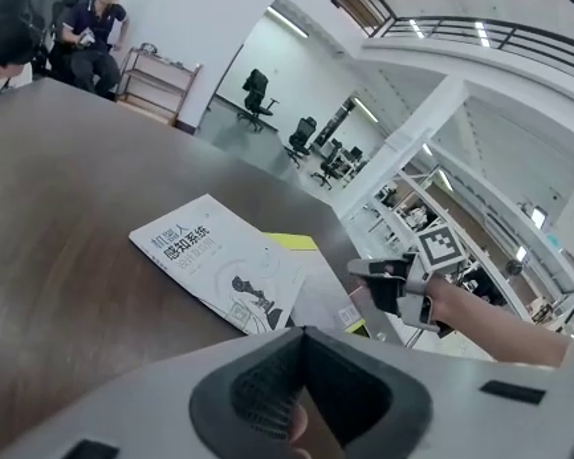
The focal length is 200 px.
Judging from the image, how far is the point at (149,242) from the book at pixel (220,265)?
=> 11.3 centimetres
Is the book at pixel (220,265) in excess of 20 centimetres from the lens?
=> yes
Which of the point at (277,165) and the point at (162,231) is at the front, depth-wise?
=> the point at (162,231)
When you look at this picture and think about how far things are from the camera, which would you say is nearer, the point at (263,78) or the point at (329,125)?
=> the point at (263,78)
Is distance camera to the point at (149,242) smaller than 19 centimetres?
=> no
